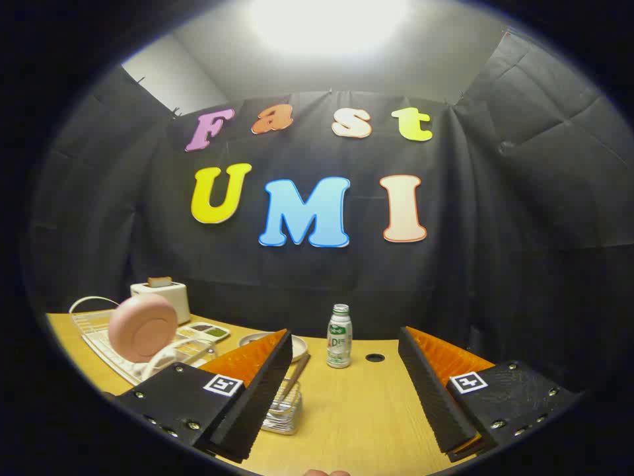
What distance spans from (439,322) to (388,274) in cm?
29.1

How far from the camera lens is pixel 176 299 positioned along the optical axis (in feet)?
2.015

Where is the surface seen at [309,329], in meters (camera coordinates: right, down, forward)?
(-0.036, 0.368, 0.704)

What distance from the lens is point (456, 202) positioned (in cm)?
70.0

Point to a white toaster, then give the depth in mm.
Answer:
(178, 298), 631 mm

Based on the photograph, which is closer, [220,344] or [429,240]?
[220,344]

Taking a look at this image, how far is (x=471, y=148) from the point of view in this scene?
0.687 meters

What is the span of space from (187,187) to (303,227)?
0.659 m

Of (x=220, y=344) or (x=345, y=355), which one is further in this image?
(x=220, y=344)

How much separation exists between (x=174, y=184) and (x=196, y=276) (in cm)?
56.8

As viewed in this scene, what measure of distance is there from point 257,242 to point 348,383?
0.620 m

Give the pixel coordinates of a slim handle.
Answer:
(296, 375)

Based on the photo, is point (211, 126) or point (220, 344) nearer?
point (220, 344)

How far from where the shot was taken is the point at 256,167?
865 mm

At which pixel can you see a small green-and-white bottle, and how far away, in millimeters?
[339, 335], 428 millimeters

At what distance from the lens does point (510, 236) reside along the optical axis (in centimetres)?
49.3

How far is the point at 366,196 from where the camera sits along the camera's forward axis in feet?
2.524

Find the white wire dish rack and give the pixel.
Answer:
(96, 339)

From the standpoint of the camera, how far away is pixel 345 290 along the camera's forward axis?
0.714 meters

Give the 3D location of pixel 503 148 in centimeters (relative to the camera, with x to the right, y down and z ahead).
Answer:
(67.2, -40.5, 51.2)

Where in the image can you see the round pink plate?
(142,327)

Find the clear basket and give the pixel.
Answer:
(284, 410)

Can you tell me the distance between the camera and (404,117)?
823 millimetres
